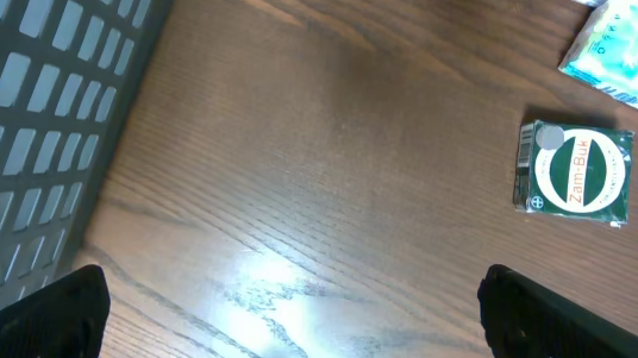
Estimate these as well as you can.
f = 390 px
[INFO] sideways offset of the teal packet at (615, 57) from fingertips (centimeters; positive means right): 21.7
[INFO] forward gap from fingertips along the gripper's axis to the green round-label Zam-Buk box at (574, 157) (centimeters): 15.9
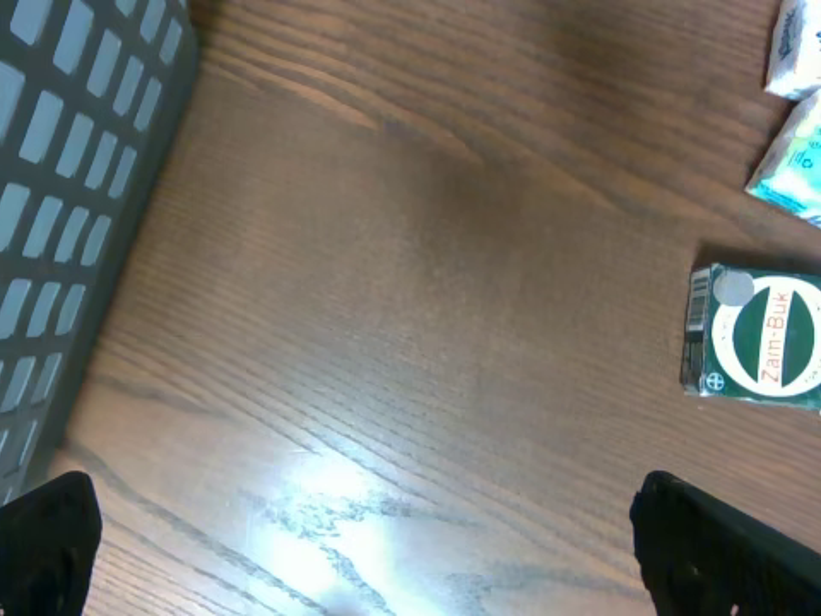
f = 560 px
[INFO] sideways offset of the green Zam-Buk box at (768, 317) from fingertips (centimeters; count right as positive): 19.1
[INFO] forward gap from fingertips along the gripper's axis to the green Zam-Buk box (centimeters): 15.8
